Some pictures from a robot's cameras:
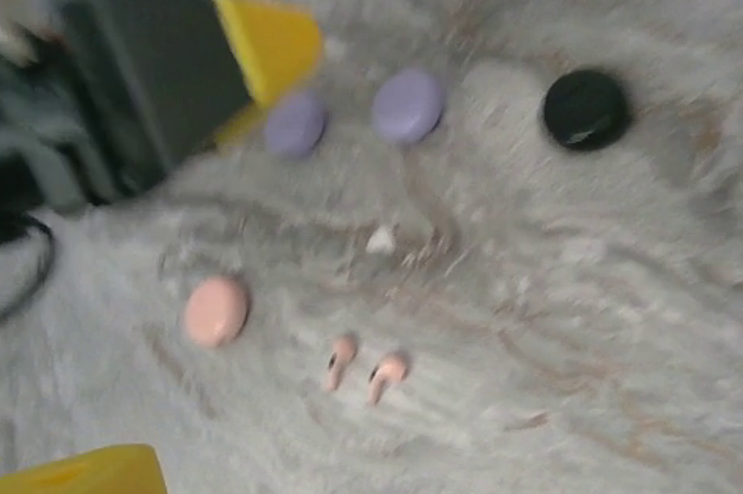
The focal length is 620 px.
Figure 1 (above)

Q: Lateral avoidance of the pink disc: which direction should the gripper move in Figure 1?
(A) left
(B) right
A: (B)
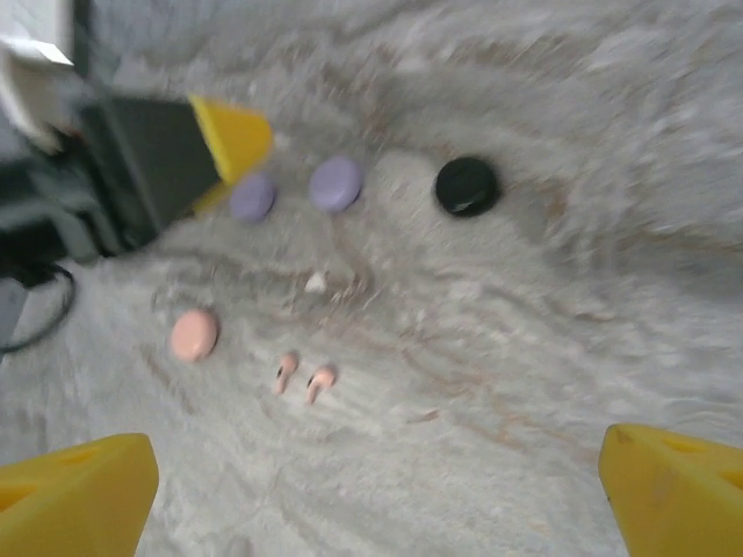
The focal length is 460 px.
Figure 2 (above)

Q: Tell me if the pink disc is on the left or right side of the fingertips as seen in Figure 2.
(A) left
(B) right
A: (A)
